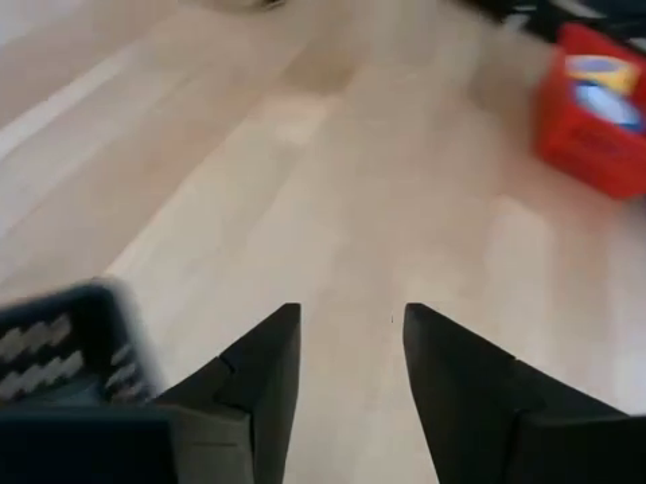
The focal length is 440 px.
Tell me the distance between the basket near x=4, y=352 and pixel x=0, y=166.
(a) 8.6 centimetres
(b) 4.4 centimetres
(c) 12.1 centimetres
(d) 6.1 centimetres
c
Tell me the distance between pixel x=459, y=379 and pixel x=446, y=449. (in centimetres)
1.6 centimetres
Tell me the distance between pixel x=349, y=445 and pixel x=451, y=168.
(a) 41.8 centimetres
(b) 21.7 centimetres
b
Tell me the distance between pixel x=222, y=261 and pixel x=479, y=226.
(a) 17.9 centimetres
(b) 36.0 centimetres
a
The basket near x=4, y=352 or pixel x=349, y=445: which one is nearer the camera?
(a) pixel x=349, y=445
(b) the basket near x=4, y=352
b
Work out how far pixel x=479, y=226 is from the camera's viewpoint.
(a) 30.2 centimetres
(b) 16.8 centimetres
a
